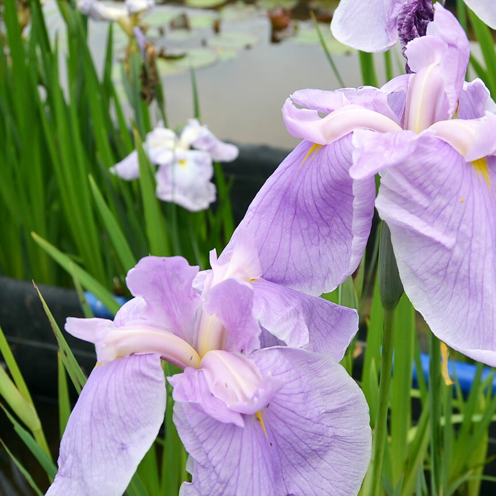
the pale purple flower at (181,164) measured length = 5.0 in
which farther the lavender iris flower at (418,200) or the pale purple flower at (181,164) = The pale purple flower
